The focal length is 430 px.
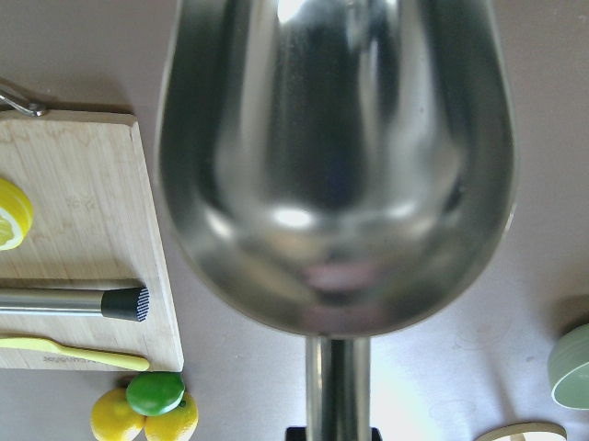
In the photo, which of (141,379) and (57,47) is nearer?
(57,47)

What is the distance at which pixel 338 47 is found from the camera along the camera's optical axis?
0.328 ft

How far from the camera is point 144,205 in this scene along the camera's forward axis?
1.113 feet

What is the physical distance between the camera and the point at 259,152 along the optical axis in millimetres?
95

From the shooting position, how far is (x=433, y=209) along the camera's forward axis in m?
0.095

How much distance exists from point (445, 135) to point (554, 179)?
0.307 meters

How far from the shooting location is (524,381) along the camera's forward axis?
1.869ft

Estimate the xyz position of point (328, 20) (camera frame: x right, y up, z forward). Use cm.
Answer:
(0.8, 4.8, 10.2)

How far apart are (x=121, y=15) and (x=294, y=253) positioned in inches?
9.55

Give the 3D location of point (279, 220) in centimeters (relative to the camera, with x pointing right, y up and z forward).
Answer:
(-0.4, 0.0, 9.2)

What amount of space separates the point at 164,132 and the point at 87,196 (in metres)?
0.256

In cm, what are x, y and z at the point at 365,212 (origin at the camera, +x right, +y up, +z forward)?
(1.5, 0.1, 9.2)

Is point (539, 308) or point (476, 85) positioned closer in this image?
point (476, 85)

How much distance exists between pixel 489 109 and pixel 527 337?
0.464 m

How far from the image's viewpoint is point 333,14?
10.3 cm

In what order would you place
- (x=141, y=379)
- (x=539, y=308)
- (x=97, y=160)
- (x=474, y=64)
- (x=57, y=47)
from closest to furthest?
(x=474, y=64) → (x=57, y=47) → (x=97, y=160) → (x=539, y=308) → (x=141, y=379)

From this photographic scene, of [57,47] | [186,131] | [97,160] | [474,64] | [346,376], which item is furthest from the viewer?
[97,160]

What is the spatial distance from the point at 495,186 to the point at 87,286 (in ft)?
1.267

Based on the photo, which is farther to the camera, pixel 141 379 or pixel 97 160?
pixel 141 379

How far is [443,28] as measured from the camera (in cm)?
11.0

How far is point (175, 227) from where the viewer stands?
0.103 m

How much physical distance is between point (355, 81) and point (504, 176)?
0.210ft

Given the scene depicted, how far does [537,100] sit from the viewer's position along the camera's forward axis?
305 millimetres
